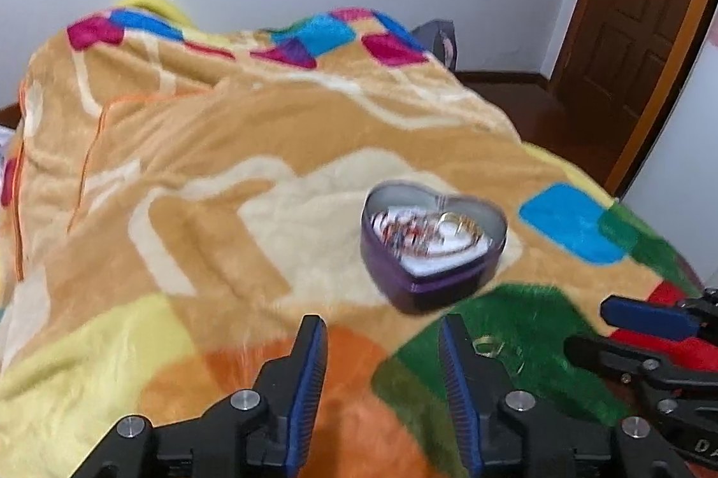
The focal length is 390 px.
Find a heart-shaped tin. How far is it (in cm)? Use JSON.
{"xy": [431, 247], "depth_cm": 25.4}
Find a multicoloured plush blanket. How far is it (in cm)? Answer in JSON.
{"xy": [186, 178], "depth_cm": 28.8}
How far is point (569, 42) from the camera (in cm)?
183.8
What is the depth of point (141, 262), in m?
0.221
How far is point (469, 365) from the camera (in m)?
0.092
